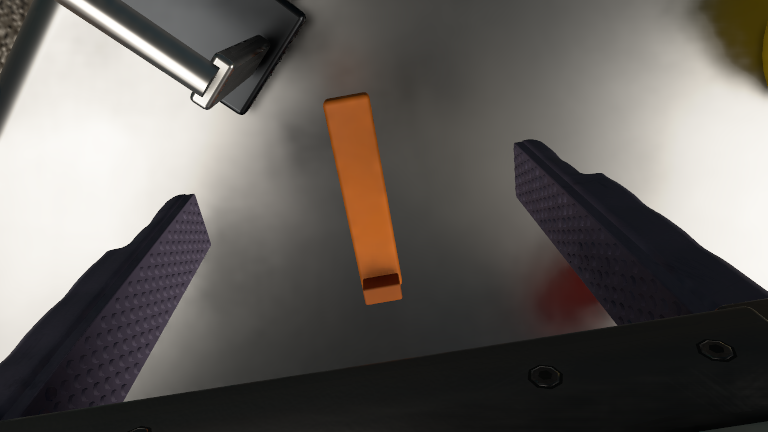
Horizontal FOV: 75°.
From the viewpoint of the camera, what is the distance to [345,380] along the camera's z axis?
76 mm

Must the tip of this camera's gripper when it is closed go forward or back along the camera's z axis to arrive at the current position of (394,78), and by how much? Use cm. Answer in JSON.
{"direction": "forward", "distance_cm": 5.4}

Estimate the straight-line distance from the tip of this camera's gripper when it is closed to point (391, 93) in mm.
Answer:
81

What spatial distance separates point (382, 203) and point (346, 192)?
1.6cm

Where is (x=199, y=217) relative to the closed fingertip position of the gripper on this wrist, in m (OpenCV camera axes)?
(-0.064, 0.009, -0.005)

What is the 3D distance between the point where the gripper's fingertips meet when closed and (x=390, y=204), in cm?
8.4

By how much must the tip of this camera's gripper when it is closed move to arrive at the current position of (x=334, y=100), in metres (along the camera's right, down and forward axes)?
(-0.008, -0.035, -0.017)

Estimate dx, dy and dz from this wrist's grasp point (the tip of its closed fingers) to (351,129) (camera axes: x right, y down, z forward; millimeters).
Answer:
(-2, -25, -13)

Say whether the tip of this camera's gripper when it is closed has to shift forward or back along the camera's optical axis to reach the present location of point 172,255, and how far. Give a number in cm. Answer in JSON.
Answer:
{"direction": "back", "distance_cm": 3.5}

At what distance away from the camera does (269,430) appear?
69mm

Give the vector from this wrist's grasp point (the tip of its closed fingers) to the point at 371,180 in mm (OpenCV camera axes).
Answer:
(5, -6, -4)

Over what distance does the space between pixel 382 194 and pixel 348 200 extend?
0.56 inches

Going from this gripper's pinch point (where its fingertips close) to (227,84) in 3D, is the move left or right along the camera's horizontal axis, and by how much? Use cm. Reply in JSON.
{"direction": "left", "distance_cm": 4.5}

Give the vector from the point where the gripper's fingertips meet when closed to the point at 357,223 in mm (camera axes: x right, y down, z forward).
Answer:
(-1, 12, 3)

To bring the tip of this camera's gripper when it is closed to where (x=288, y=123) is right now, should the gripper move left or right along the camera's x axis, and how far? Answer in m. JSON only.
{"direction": "left", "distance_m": 0.040}

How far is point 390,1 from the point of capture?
0.811 feet

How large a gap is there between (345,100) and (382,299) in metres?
0.084

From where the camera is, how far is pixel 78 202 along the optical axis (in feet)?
0.919

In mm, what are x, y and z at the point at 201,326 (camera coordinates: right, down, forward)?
(-115, 69, 317)

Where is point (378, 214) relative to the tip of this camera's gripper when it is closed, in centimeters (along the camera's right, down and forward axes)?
(0.8, 0.8, 0.2)
